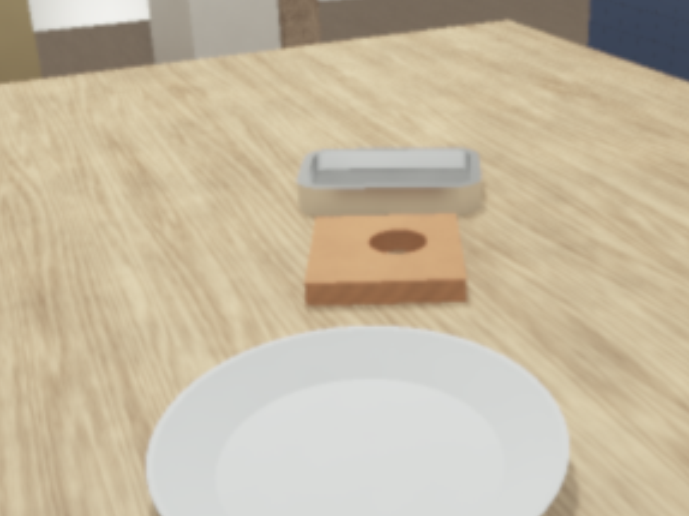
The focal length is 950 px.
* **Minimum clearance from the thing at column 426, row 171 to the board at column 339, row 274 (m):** 0.032
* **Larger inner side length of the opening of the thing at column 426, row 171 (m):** 0.114
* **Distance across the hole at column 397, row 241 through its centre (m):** 0.035
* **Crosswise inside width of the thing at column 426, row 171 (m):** 0.067
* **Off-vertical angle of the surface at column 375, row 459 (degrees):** 90
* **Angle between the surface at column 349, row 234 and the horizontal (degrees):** 0
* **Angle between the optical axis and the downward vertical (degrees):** 64
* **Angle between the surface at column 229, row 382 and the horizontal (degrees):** 31
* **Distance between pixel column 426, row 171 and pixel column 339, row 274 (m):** 0.188
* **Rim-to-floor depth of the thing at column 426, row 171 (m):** 0.014
